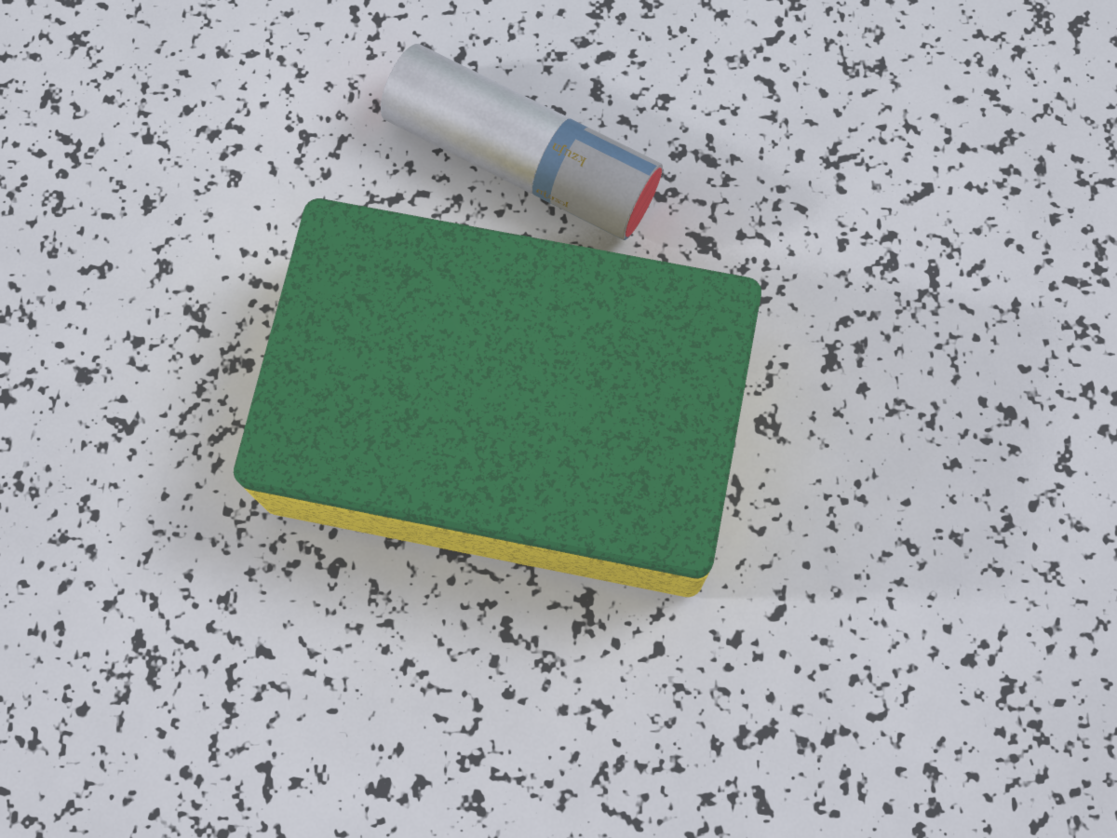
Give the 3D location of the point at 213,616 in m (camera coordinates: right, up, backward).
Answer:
(-0.082, -0.047, -0.343)

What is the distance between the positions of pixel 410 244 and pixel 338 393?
0.038 meters

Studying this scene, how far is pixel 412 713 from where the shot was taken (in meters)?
0.336

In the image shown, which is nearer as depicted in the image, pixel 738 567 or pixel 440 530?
pixel 440 530

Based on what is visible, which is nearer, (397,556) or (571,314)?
(571,314)

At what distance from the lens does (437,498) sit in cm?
31.4

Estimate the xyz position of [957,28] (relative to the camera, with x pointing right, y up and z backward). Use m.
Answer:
(0.105, 0.103, -0.381)

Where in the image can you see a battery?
[520, 141]

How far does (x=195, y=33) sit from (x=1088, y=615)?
0.270 meters

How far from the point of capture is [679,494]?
31.4 centimetres

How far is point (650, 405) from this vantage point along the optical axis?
12.57 inches

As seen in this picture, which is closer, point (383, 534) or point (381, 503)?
point (381, 503)

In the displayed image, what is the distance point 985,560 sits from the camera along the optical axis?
0.344 m

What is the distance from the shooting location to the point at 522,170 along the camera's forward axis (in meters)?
0.355

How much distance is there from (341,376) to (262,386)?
0.70 inches

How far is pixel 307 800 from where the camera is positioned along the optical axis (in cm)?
33.1

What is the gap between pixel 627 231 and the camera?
1.169ft

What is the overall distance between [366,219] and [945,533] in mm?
156
